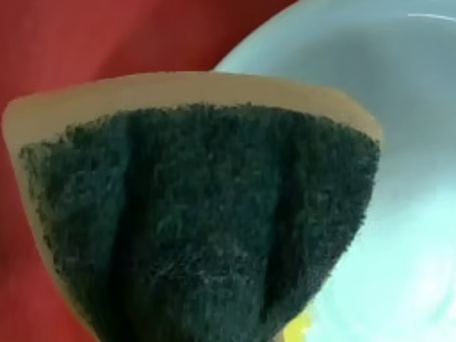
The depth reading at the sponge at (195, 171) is 8.5 centimeters.
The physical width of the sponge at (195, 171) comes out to 5.3 centimeters.
